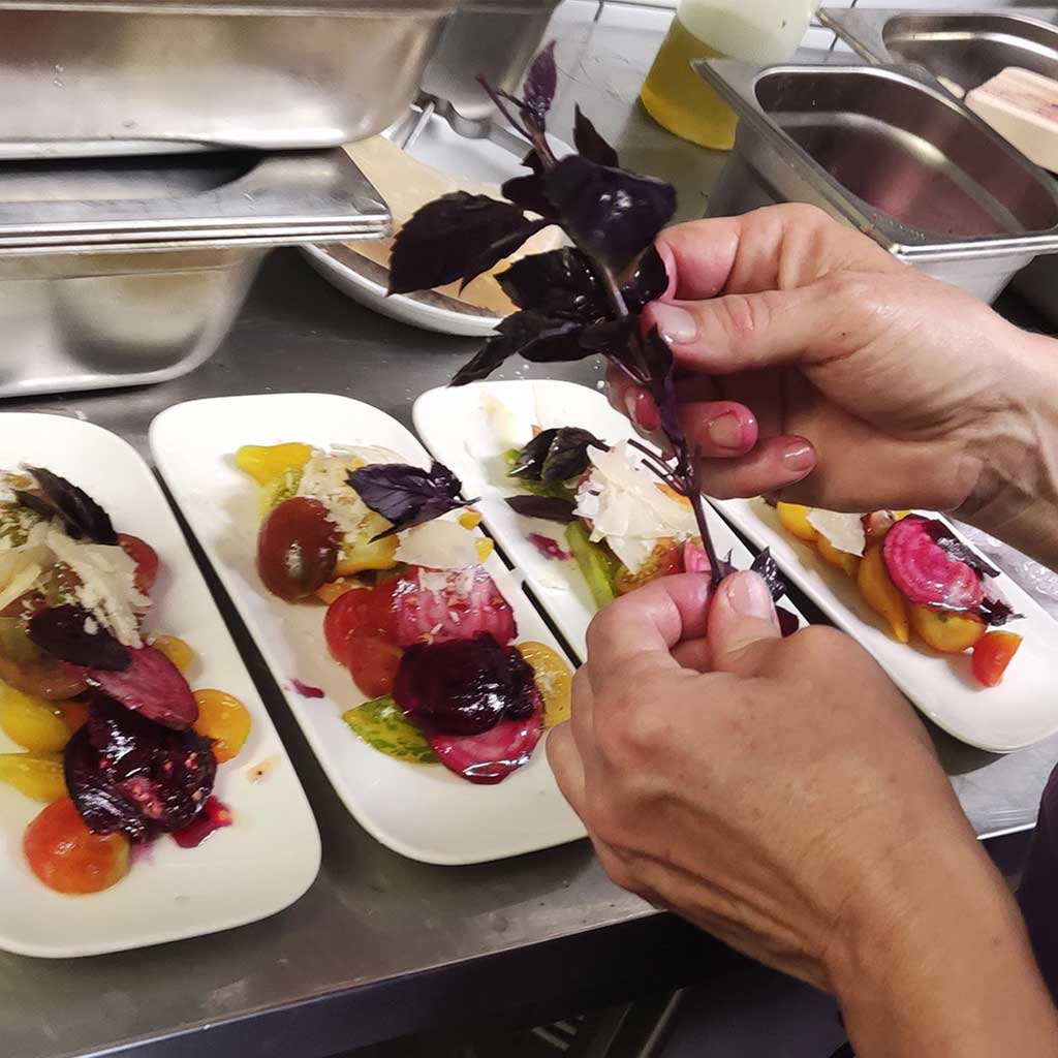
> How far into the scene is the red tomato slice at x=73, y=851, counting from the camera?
Roughly 635 millimetres.
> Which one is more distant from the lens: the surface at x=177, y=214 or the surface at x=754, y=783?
the surface at x=177, y=214
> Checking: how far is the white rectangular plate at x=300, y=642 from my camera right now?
756 millimetres or so.
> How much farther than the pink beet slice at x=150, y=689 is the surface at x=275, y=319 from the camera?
Just about 267 millimetres.
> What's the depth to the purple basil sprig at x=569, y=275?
The depth is 611 millimetres.
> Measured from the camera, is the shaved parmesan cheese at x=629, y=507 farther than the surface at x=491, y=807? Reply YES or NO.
YES.
